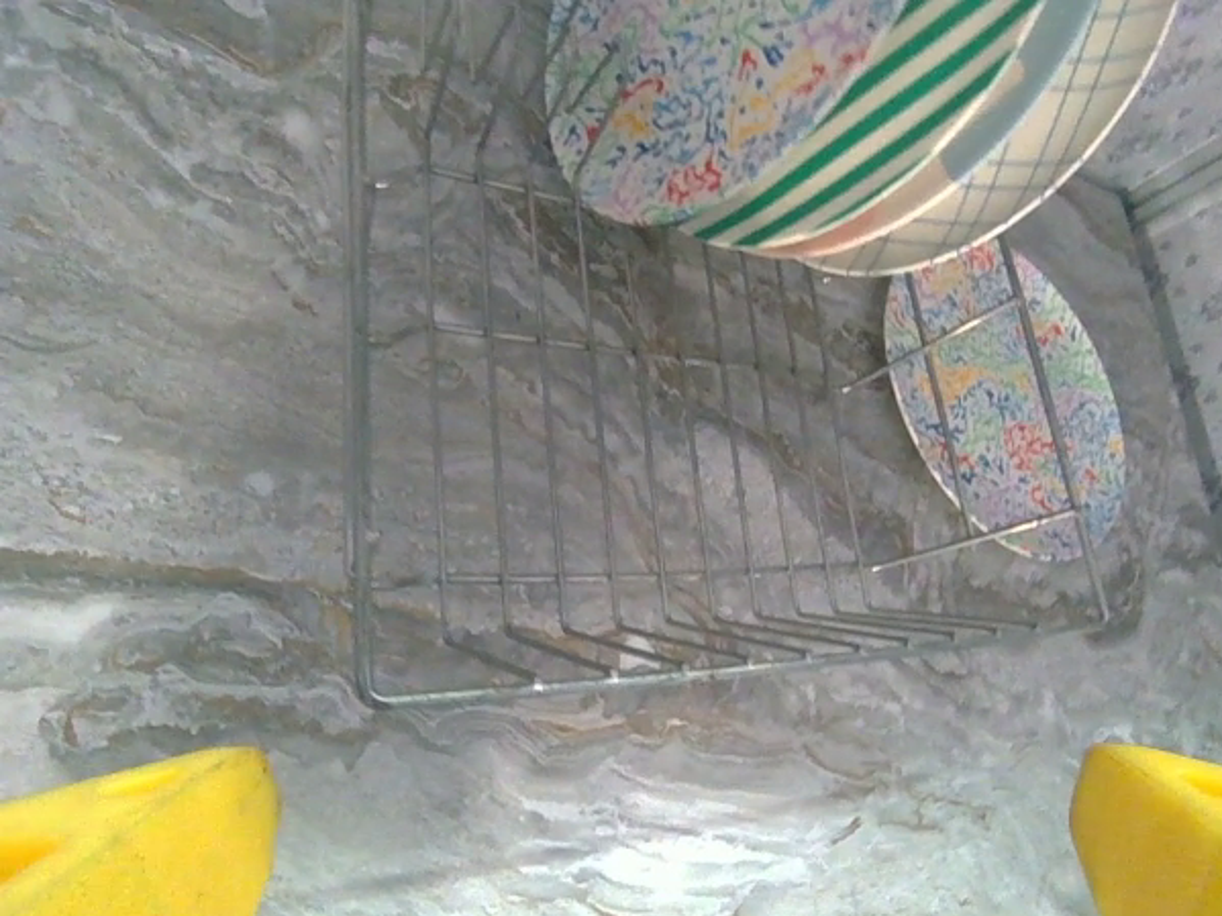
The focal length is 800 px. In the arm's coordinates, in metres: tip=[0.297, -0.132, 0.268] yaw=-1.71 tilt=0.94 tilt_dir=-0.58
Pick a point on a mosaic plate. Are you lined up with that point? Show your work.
Mosaic plate: pixel (694, 103)
Where the gripper would land if lowered vertically: (328, 797)
Error right in the image: about 0.095 m
Error up in the image: about 0.289 m
Image right, in the arm's axes = (cos(yaw), sin(yaw)) = (cos(-1.71), sin(-1.71)) = (-0.139, -0.990)
Image up, in the arm's axes = (-sin(yaw), cos(yaw)) = (0.990, -0.139)
Move = error right * image right + error up * image up = 0.095 * (-0.139, -0.990) + 0.289 * (0.990, -0.139) = (0.273, -0.134) m
New position = tip + move = (0.297, -0.132) + (0.273, -0.134) = (0.570, -0.266) m
Distance to move = sqrt(0.273^2 + (-0.134)^2) = 0.304 m
Lined up (within 0.02 m)? 0.304 >= 0.02, so no
